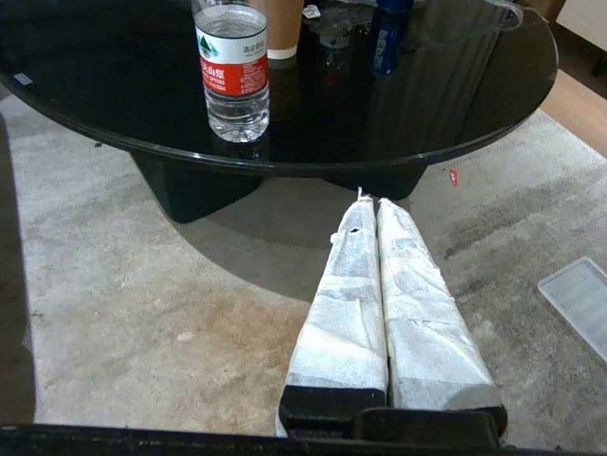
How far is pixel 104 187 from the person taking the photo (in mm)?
993

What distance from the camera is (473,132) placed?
488 mm

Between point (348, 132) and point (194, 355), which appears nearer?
point (348, 132)

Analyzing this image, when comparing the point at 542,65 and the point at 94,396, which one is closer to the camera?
the point at 542,65

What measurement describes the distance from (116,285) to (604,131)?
1503mm

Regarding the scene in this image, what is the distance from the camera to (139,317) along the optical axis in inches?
31.05

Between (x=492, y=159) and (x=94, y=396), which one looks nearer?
(x=94, y=396)

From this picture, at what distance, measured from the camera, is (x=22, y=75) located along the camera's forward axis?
51.9 cm

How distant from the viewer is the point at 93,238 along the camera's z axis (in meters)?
0.90

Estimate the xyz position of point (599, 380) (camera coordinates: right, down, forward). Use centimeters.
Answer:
(57.3, 29.4, 73.7)

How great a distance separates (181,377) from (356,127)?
522 millimetres

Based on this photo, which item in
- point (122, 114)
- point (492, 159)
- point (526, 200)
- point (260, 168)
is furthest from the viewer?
point (492, 159)

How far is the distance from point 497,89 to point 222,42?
0.40m

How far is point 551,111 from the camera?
1.33 m

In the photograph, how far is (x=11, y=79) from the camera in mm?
514

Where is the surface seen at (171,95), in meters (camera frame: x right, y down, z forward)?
(-0.155, -0.157, 0.500)

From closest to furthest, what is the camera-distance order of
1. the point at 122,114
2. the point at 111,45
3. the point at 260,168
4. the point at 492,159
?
1. the point at 260,168
2. the point at 122,114
3. the point at 111,45
4. the point at 492,159

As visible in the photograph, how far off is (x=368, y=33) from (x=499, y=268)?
0.58 metres

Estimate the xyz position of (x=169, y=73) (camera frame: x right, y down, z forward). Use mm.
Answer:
(-168, -194, 531)

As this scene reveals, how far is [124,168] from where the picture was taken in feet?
3.40

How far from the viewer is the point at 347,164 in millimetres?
438

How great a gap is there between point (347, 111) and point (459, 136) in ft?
0.46

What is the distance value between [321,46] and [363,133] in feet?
0.69
